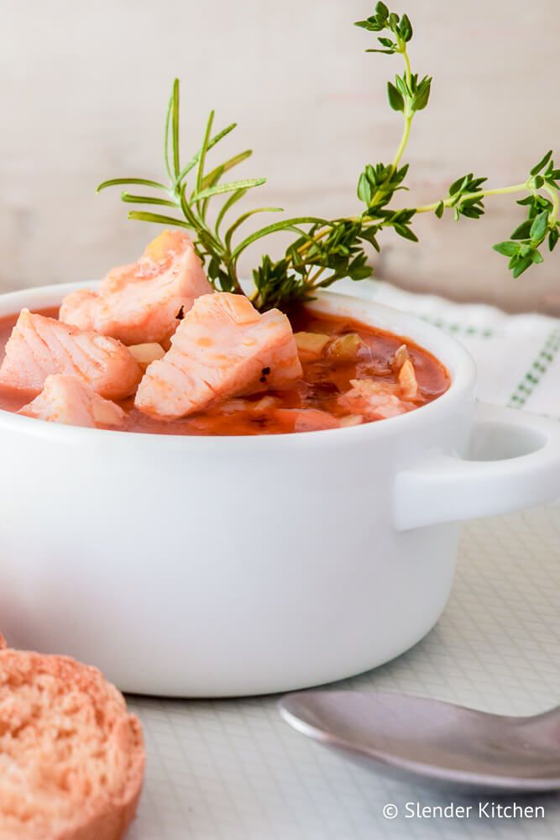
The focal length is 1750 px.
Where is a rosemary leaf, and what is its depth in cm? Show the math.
Pixel: (227, 188)
Edges: (191, 196), (265, 179)
Size in the image = √((265 − 191)² + (196 − 179)²) = 76 px
Physical size ≈ 1.9 cm
Distance = focal length × physical size / size in the image = 1750 × 1.9 / 76 = 43.8 cm
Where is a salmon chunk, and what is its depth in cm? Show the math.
Pixel: (221, 357)
Edges: (137, 396), (290, 325)
Size in the image = √((290 − 137)² + (396 − 325)²) = 169 px
Physical size ≈ 3.9 cm
Distance = focal length × physical size / size in the image = 1750 × 3.9 / 169 = 40.4 cm
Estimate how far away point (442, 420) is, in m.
0.392
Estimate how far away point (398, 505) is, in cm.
38.5
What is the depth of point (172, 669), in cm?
38.3
